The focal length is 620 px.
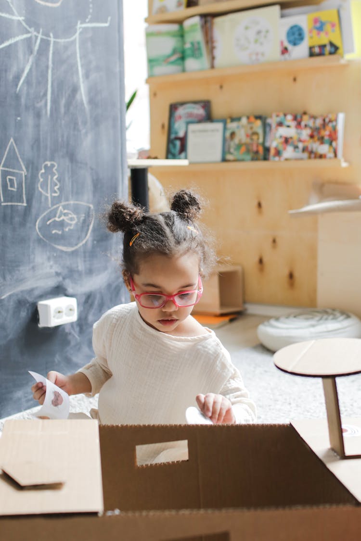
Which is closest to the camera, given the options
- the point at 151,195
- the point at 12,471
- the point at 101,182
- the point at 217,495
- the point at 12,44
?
the point at 12,471

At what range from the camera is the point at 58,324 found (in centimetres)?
180

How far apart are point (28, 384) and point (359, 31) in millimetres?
2087

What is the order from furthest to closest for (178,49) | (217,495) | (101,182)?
1. (178,49)
2. (101,182)
3. (217,495)

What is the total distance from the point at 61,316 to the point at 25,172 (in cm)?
43

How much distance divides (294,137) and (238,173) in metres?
0.39

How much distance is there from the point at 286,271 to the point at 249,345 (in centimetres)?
66

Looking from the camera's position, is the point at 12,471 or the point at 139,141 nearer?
the point at 12,471

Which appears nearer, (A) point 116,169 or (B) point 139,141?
(A) point 116,169

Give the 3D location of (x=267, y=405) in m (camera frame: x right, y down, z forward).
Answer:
(0.26, 0.40, 1.84)

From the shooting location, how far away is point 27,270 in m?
1.72

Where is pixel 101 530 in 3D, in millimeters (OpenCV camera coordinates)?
(-57, 188, 447)

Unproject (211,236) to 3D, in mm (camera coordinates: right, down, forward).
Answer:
(64, -69, 1268)

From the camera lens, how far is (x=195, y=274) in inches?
43.4

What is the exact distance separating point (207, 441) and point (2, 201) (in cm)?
116

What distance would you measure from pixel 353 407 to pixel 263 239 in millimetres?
1436

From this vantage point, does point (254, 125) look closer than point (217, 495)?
No

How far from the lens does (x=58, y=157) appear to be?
1785mm

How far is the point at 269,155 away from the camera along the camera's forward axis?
296 centimetres

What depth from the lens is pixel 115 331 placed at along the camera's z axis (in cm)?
121

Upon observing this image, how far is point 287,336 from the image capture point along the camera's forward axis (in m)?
2.41

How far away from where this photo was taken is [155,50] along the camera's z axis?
3.18m

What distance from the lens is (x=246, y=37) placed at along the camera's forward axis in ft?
9.56
